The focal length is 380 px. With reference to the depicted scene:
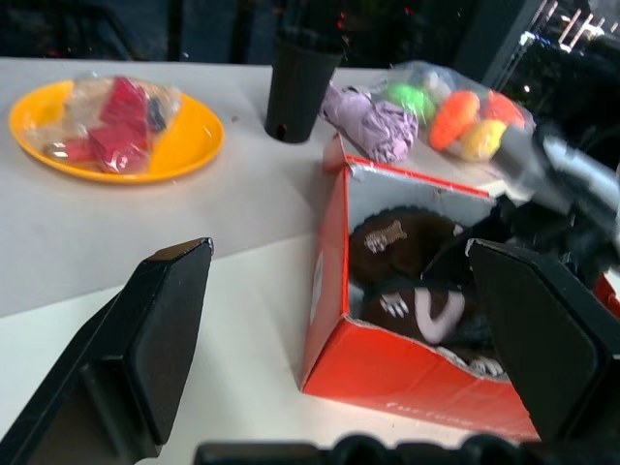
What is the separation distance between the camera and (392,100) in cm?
56.2

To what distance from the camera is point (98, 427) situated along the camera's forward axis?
0.058 meters

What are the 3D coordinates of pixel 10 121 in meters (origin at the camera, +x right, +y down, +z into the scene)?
(-0.259, -0.097, 0.325)

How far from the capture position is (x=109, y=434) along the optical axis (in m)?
0.061

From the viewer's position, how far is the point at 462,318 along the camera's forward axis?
22.6 cm

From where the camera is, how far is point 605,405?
6.0cm

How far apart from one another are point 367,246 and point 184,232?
148 millimetres

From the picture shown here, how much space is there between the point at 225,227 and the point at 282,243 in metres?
0.051

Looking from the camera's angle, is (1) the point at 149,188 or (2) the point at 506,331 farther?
(1) the point at 149,188

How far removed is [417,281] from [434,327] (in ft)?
0.100

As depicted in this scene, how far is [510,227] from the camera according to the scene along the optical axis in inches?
8.75

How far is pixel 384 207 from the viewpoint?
30.9 centimetres

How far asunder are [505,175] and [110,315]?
20.3 cm

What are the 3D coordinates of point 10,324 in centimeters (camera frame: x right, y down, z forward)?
(-17.4, 5.2, 21.8)

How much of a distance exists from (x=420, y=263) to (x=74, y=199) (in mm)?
279

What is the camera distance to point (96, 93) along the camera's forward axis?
1.190 feet

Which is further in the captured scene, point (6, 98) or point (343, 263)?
point (6, 98)

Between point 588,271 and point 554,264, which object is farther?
point 588,271

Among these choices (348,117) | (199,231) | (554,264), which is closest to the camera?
(554,264)

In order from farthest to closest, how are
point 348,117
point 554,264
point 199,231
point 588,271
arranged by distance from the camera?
point 348,117, point 199,231, point 588,271, point 554,264

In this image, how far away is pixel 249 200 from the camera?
36.4 cm

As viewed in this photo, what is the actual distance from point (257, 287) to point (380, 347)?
12.4cm

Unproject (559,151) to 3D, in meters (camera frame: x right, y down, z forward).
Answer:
(0.125, -0.042, 0.190)
